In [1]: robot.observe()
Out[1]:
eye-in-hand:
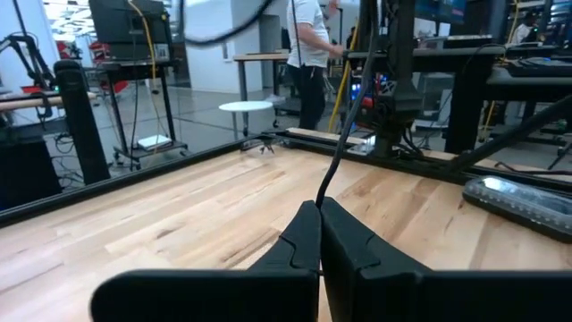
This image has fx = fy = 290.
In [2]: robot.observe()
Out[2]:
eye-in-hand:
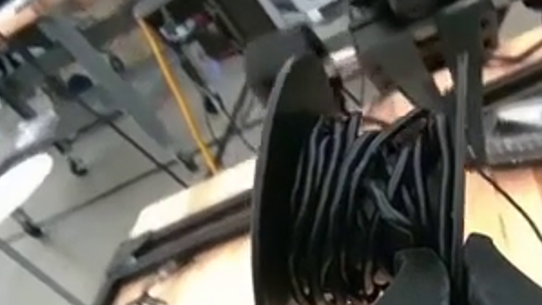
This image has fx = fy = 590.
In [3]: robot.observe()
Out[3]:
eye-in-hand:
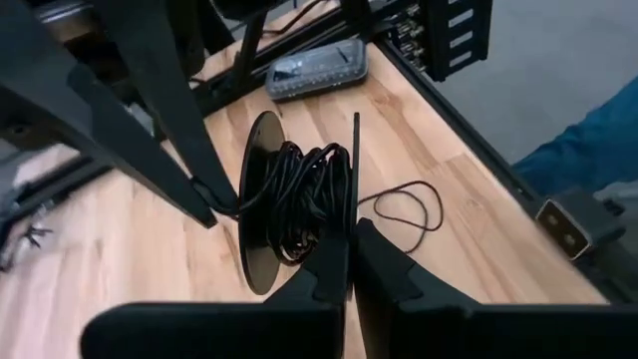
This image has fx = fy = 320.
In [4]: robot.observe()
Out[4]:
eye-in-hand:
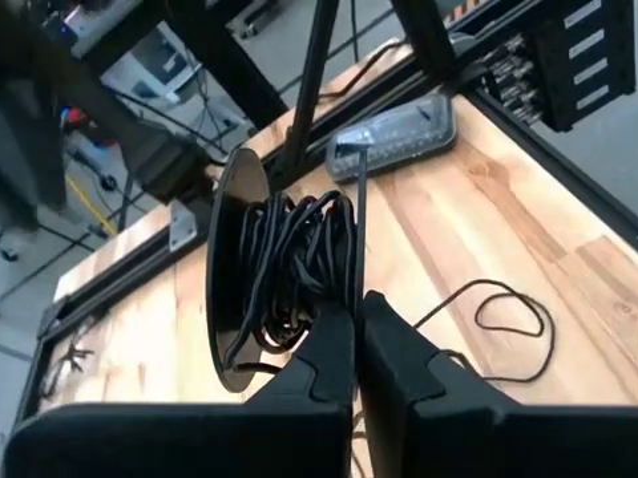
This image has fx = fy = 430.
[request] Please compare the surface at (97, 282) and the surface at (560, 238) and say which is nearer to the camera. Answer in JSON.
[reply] {"estimate": "surface at (560, 238)"}
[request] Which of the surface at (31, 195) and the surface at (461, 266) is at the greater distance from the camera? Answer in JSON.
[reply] {"estimate": "surface at (461, 266)"}
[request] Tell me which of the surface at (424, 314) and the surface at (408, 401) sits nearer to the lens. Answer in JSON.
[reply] {"estimate": "surface at (408, 401)"}
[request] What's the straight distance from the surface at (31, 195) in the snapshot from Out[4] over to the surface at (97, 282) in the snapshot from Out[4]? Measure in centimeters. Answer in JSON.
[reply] {"estimate_cm": 64.2}
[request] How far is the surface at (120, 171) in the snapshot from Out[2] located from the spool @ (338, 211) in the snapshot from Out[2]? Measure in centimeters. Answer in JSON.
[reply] {"estimate_cm": 369.7}
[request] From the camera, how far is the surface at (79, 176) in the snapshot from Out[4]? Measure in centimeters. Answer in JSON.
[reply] {"estimate_cm": 299.2}
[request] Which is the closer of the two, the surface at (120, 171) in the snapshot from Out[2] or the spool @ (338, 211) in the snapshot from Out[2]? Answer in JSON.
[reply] {"estimate": "spool @ (338, 211) in the snapshot from Out[2]"}
